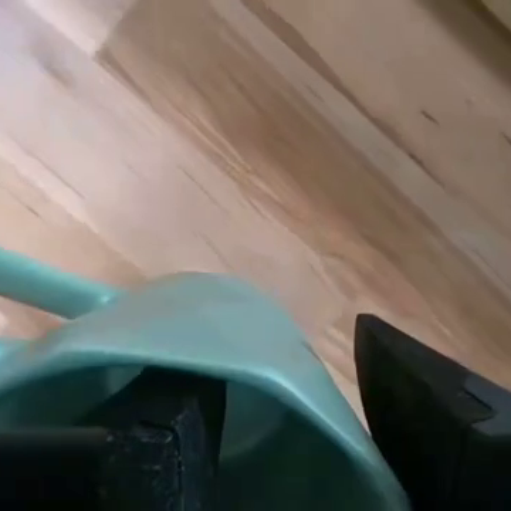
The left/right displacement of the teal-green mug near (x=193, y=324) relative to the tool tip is 2cm to the left.
